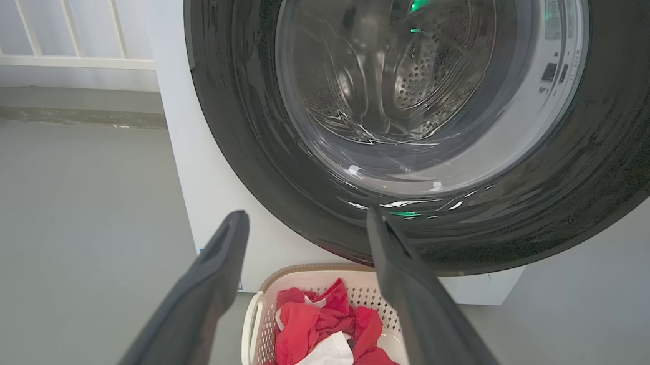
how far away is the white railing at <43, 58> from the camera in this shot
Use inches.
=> 41.0 in
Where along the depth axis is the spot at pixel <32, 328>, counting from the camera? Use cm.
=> 52.3 cm
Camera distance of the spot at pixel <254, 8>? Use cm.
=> 29.6 cm
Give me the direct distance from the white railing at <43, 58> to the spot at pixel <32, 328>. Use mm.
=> 1016 mm
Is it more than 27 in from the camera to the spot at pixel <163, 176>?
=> yes
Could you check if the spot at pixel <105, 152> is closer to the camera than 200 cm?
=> yes
